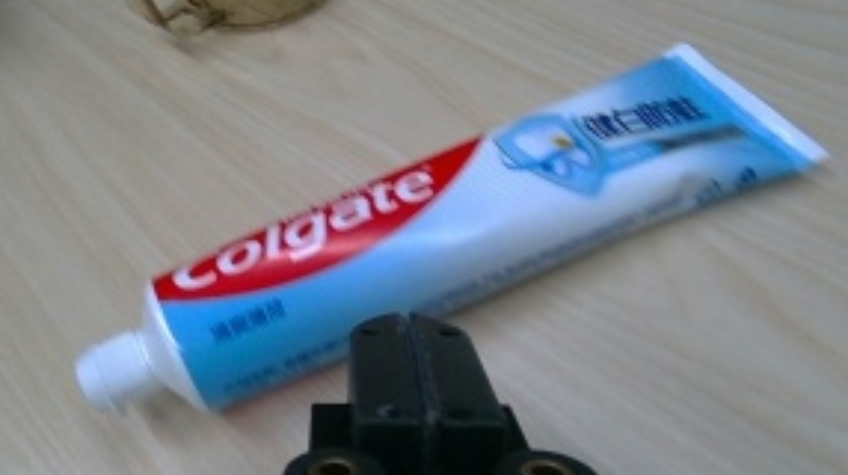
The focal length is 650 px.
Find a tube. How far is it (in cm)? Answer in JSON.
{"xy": [455, 221], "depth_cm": 16.4}
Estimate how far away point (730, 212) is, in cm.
18.4
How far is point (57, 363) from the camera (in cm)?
19.6
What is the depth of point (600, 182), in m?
0.169
